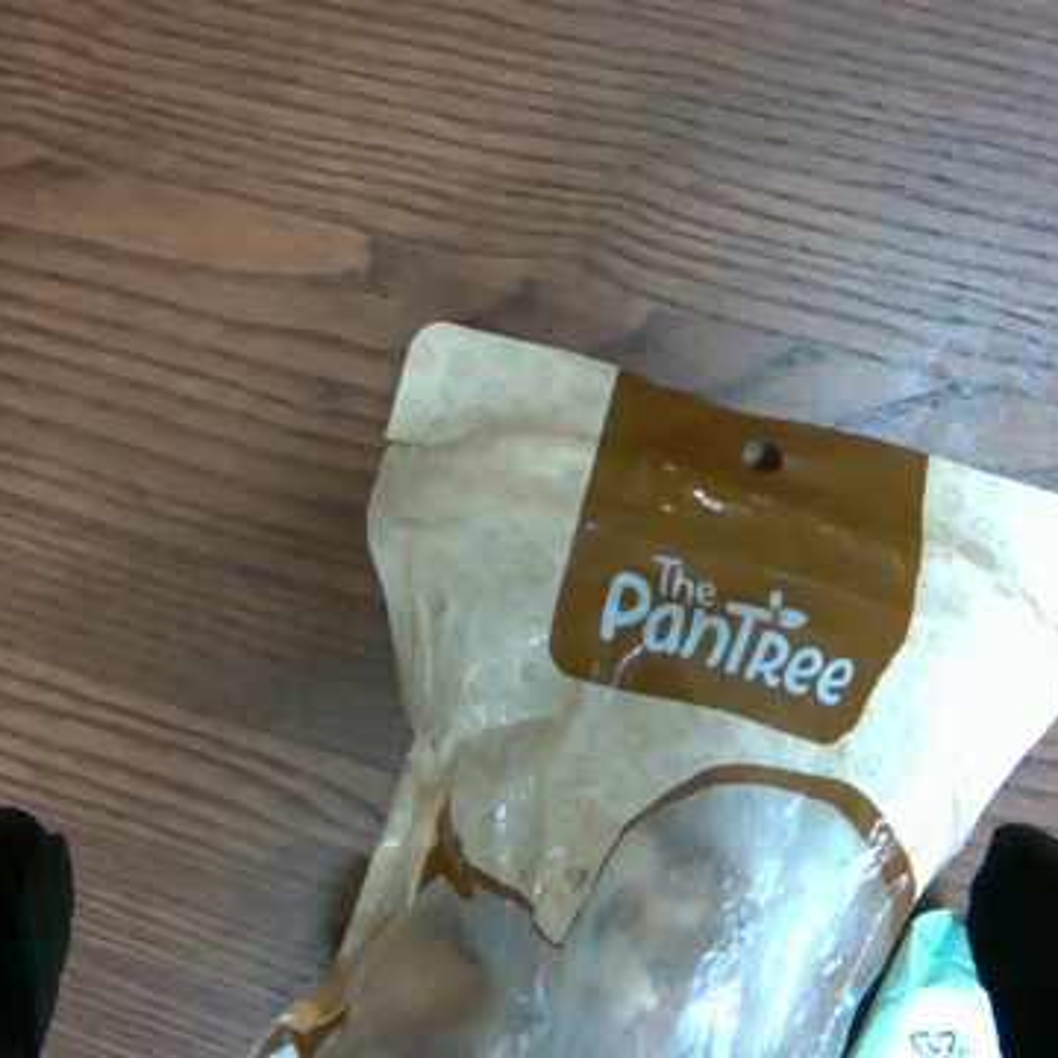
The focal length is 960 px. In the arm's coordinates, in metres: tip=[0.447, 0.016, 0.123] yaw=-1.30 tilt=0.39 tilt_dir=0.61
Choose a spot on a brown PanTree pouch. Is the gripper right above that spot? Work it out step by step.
Brown PanTree pouch: at (745, 615)
Going straight down, the gripper lands at: (566, 669)
Gap right in the picture ~ 0.034 m
Gap up in the picture ~ 0.009 m
Picture right, in the arm's axes = (cos(yaw), sin(yaw)) = (cos(-1.30), sin(-1.30)) = (0.267, -0.964)
Picture up, in the arm's axes = (-sin(yaw), cos(yaw)) = (0.964, 0.267)
Move = gap right * picture right + gap up * picture up = 0.034 * (0.267, -0.964) + 0.009 * (0.964, 0.267) = (0.018, -0.030) m
Goal = tip + move = (0.447, 0.016) + (0.018, -0.030) = (0.465, -0.014) m
Length of the move = sqrt(0.018**2 + (-0.030)**2) = 0.035 m
Lined up (within 0.02 m)? 0.035 >= 0.02, so no
